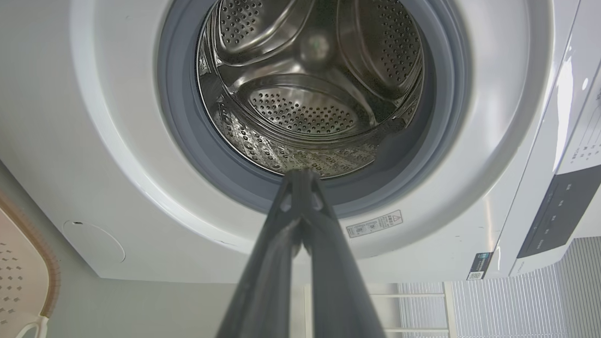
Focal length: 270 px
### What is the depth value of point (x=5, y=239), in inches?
12.4

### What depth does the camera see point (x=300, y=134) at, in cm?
77.3

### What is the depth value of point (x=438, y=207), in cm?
36.5

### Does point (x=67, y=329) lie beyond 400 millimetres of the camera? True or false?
true

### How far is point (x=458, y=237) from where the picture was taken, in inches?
14.7

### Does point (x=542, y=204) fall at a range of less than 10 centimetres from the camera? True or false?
false

